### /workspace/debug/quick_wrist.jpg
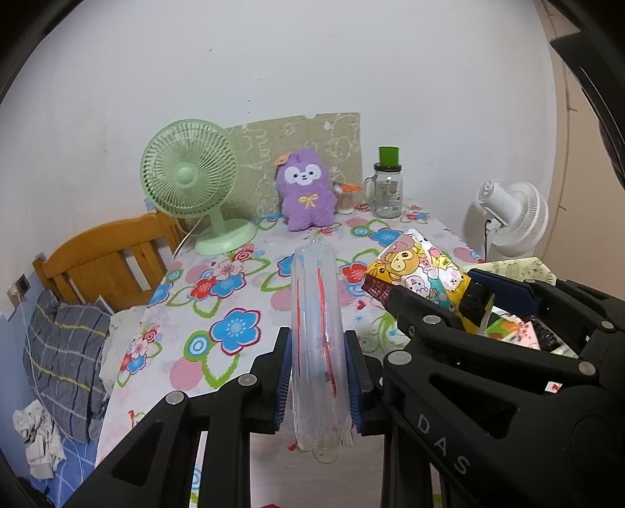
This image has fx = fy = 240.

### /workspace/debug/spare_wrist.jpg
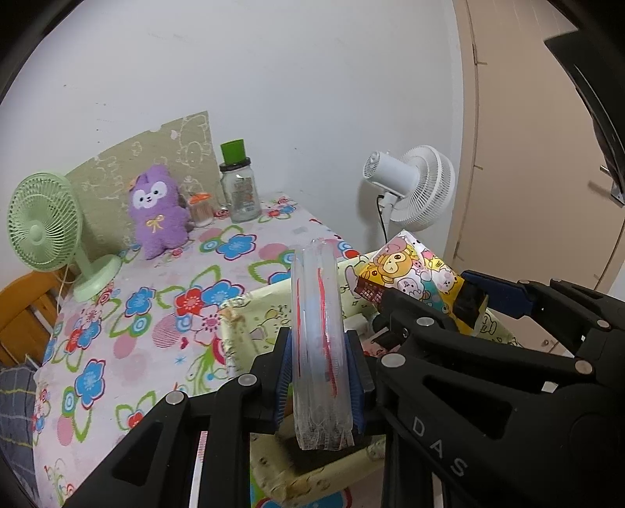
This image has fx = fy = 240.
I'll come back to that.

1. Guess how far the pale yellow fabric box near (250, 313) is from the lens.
202 mm.
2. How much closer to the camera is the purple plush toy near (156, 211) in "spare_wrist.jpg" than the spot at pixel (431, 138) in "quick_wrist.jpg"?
184 mm.
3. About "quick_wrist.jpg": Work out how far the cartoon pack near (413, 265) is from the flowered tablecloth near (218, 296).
374 mm.
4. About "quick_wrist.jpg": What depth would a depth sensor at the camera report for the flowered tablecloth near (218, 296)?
417 mm.
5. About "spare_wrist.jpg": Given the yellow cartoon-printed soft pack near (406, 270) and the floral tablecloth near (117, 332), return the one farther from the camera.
The floral tablecloth.
